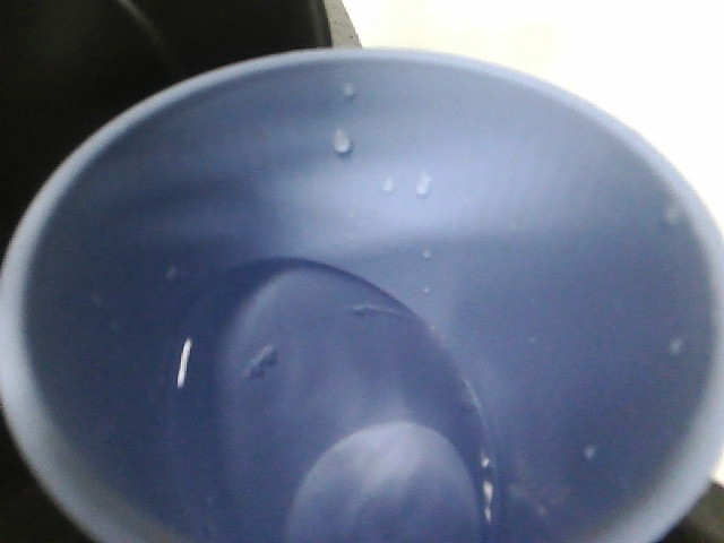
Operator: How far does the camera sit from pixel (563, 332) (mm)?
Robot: about 97 millimeters
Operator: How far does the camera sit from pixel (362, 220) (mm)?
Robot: about 128 millimeters
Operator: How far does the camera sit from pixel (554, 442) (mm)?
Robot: about 84 millimeters
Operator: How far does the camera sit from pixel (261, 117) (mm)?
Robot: about 103 millimeters
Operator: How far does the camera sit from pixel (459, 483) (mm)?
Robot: about 131 millimeters
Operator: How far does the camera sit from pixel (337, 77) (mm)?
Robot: about 97 millimeters
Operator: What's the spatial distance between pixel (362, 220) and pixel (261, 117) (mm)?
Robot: about 35 millimeters
